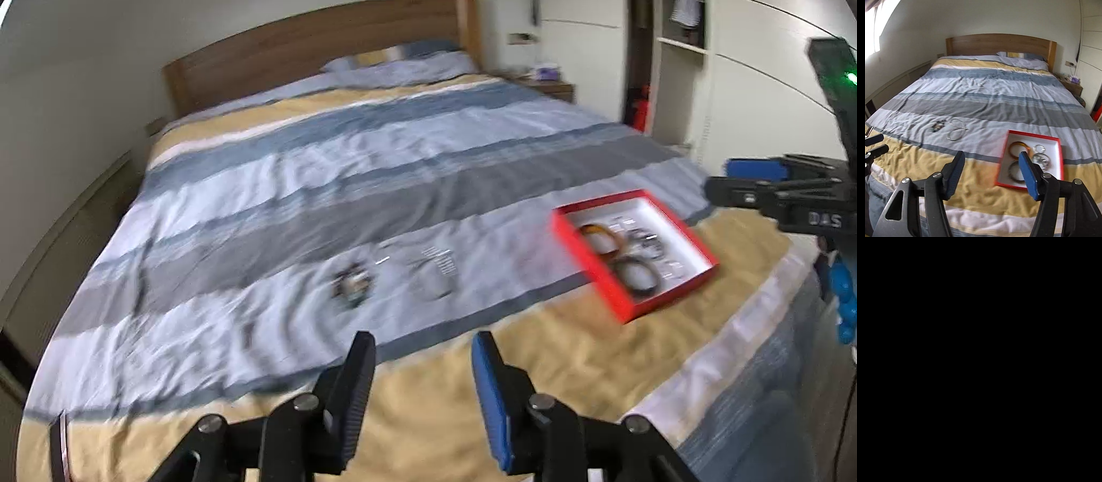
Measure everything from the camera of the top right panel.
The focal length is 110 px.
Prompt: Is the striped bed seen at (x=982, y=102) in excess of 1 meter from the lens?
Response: No.

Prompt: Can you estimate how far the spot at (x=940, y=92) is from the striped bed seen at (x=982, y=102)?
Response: Approx. 0.363 meters.

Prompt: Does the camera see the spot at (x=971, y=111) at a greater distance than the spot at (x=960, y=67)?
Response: No.

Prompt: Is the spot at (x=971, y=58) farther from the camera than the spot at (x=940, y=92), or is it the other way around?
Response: The spot at (x=971, y=58).

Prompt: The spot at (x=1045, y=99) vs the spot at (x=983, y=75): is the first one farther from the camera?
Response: No.

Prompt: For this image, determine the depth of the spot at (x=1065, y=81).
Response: Approx. 1.344 meters.

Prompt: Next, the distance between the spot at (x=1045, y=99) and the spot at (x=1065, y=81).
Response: Approx. 1.201 meters.

